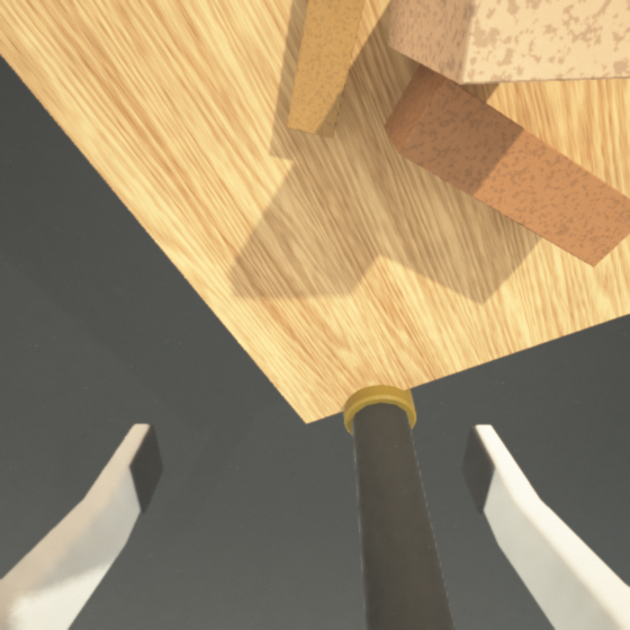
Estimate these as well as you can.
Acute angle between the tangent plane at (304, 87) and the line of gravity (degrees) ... 90
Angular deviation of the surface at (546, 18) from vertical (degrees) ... 90
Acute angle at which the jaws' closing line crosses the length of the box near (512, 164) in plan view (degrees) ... 27
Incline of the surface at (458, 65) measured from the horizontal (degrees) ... 89
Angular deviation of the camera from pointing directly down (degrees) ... 36
